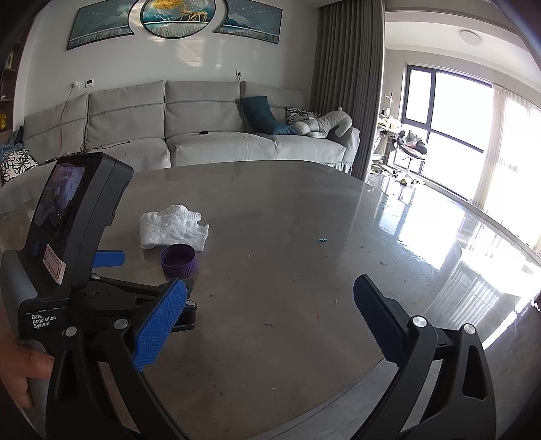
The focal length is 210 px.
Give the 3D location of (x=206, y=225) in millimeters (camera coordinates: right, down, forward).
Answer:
(-99, 5, 315)

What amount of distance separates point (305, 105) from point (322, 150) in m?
0.937

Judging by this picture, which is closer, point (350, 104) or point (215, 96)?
point (215, 96)

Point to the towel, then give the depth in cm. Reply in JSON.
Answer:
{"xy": [172, 227], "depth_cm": 28.0}

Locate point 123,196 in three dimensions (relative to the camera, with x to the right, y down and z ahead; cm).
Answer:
(-34.1, -6.1, 39.5)

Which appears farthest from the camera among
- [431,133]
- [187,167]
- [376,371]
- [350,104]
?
[431,133]

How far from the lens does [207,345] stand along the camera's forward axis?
156 millimetres

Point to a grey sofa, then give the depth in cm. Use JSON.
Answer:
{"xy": [189, 135], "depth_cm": 125.5}

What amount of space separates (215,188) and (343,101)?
6.954 ft

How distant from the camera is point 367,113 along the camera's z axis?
1.730 m

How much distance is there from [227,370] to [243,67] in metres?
2.381

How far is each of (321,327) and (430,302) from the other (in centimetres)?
17.4

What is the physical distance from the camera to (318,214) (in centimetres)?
40.2

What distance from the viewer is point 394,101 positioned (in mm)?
2781

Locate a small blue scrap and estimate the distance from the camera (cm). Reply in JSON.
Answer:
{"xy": [322, 240], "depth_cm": 32.5}

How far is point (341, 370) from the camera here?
14.3 cm

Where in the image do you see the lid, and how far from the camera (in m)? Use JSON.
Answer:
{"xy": [178, 260], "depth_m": 0.244}

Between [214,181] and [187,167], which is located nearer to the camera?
[214,181]

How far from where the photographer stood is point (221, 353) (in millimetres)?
152

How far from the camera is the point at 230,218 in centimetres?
35.7

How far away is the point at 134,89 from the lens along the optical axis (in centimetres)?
119.4
